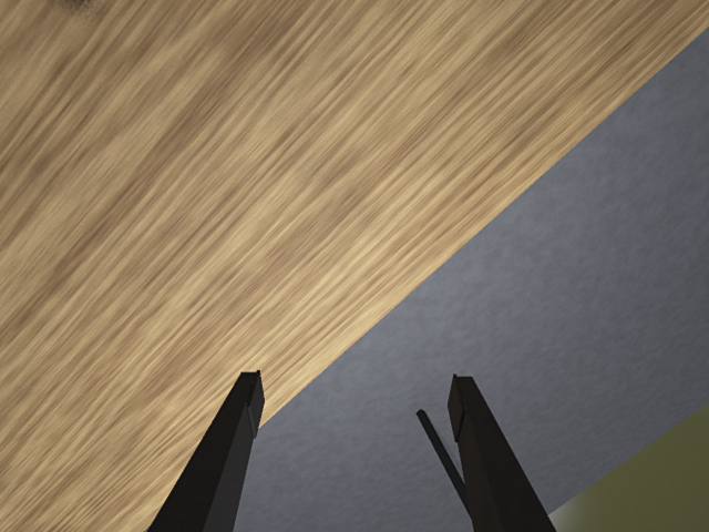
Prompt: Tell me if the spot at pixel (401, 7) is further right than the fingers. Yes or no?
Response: Yes

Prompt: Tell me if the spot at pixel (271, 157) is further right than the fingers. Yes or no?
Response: No

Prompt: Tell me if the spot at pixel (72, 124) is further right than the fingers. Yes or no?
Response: No

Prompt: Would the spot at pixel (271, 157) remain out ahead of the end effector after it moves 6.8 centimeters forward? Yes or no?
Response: Yes

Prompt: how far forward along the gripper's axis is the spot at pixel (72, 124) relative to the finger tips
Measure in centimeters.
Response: 10.8 centimeters

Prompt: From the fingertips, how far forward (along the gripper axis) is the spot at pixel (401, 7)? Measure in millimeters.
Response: 163 millimeters

